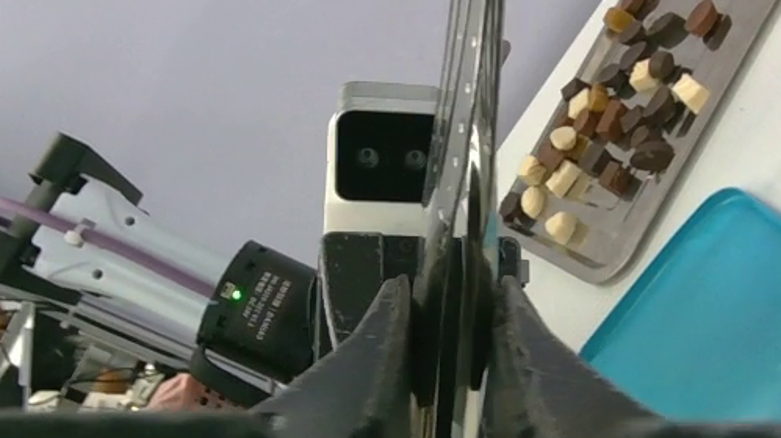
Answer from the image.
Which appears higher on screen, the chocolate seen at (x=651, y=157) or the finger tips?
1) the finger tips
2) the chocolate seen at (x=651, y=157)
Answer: 2)
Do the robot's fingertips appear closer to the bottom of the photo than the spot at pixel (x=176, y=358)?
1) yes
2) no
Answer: 2)
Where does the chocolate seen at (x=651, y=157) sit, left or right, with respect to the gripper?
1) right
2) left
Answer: 1)
